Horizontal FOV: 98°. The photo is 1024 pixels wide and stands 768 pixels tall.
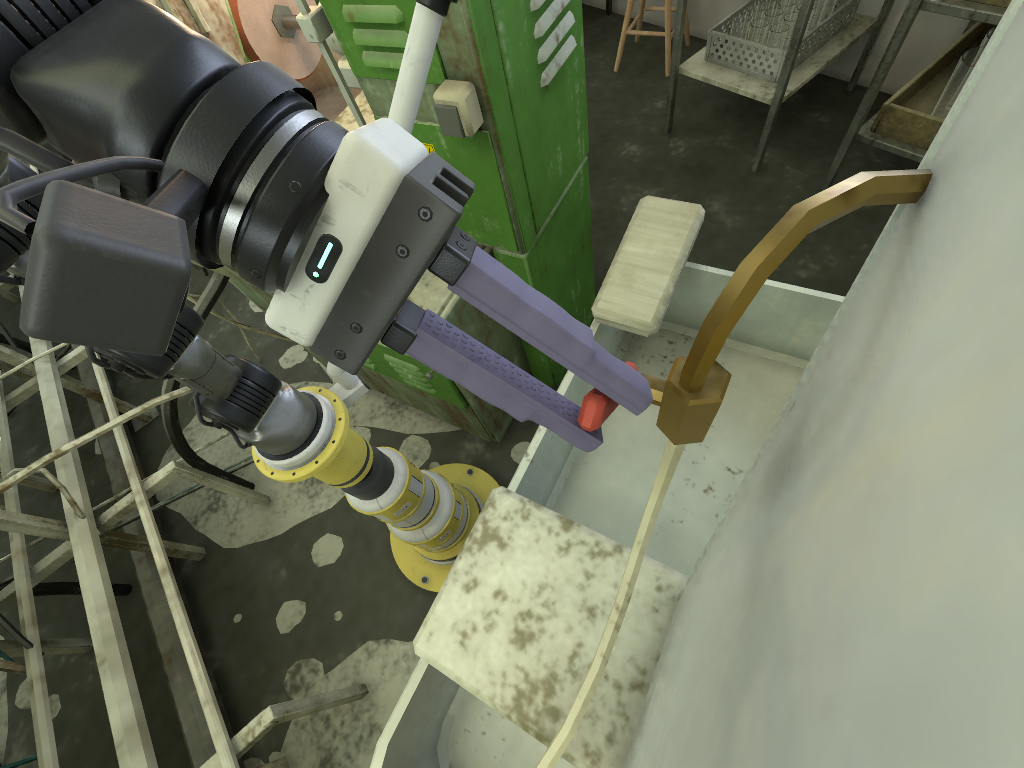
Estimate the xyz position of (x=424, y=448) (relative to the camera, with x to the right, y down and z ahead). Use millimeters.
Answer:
(-332, 245, 1694)

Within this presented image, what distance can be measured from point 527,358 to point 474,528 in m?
1.138

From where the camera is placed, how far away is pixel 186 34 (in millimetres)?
128

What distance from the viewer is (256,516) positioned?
170.0cm

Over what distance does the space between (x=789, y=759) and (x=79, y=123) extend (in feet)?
0.805

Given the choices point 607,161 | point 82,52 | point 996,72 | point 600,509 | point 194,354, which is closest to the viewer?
point 82,52

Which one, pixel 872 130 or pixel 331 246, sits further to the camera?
pixel 872 130

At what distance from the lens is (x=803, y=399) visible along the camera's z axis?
22.9cm

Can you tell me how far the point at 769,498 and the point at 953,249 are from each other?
0.449ft

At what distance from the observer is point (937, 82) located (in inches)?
64.15

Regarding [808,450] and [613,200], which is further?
[613,200]

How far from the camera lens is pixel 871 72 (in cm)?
208.5

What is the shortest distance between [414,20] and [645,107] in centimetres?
232.5

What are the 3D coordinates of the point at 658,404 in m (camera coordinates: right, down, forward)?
(0.078, 0.011, 0.236)

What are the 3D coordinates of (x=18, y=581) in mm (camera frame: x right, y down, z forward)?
(-1352, 541, 1222)

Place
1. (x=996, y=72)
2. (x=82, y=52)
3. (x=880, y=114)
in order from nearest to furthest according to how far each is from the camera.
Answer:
(x=82, y=52) → (x=996, y=72) → (x=880, y=114)

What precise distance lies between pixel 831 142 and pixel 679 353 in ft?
6.446

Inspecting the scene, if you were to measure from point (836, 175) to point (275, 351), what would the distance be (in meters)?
2.494

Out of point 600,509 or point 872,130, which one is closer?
point 600,509

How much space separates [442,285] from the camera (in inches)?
43.31

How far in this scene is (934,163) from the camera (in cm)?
16.4

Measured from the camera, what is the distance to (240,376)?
2.009 ft

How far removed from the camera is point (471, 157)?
0.883m
